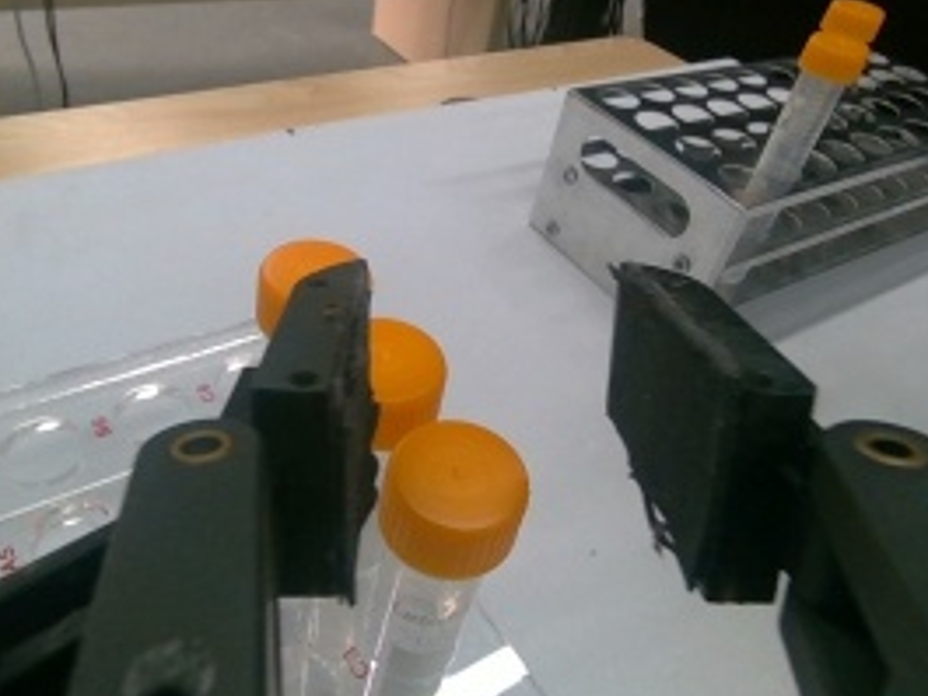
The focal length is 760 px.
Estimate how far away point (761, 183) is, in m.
0.296
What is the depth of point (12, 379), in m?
0.263
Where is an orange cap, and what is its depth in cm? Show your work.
Location: (456, 491)
Edges: (427, 574), (476, 428)
Span in the image = sqrt((476 - 427)^2 + (574 - 428)^2) = 154 px
Actual span ≈ 2.2 cm
Depth = focal length * actual span / span in the image = 760 * 2.2 / 154 = 10.9 cm
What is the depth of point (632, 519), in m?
0.256
